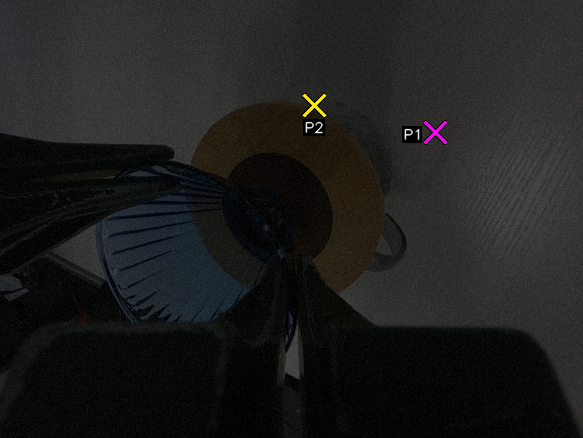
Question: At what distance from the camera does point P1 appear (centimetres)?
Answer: 25.3

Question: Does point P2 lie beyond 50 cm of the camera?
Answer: Nope

